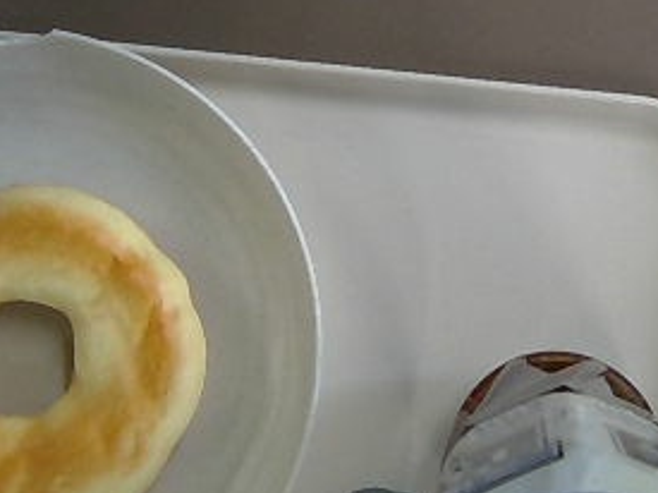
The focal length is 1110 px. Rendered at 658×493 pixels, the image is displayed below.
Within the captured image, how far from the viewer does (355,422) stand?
1.201ft

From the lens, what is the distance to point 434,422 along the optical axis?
0.363m

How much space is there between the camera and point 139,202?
14.50 inches

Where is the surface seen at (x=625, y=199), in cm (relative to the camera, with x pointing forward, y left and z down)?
(35.9, -9.8, -1.5)

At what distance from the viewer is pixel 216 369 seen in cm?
36.6

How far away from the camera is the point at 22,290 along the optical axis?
348 millimetres

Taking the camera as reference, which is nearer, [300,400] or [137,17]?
[300,400]

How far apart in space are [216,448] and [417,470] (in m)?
0.063

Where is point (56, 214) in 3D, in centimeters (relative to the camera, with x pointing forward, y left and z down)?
(34.5, 8.0, -1.0)

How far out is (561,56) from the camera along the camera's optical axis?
0.364 metres

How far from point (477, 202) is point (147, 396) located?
11.8 centimetres

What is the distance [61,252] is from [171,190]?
0.041 m

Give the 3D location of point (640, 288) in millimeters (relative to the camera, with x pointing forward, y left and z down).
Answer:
(357, -102, 14)

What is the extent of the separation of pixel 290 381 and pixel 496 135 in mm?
103

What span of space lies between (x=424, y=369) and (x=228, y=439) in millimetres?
65

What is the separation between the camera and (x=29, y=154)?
37.2 centimetres

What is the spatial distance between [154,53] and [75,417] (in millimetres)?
118

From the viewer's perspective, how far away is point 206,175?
0.360 metres

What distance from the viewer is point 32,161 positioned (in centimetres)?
37.2
